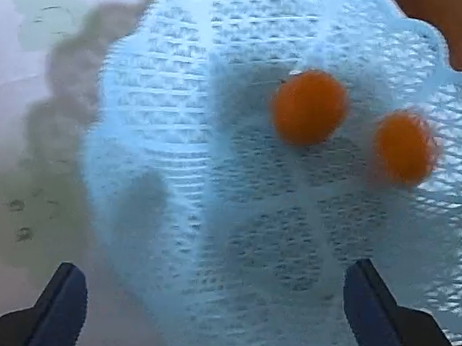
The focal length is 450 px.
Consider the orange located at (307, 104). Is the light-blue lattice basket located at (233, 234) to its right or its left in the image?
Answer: Left.
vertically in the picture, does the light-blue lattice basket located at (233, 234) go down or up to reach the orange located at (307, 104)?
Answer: Up.
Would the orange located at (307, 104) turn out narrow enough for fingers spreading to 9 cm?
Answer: Yep.
